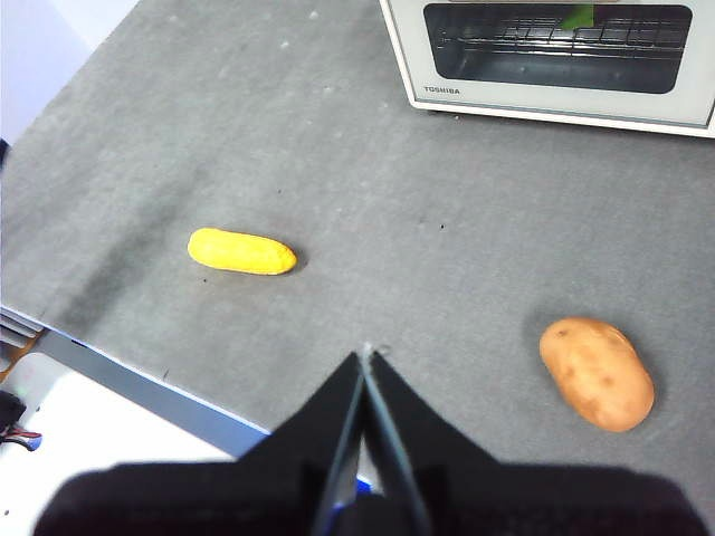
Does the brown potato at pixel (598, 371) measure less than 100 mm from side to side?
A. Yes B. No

A

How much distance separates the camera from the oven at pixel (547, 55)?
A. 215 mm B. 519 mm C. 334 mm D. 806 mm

B

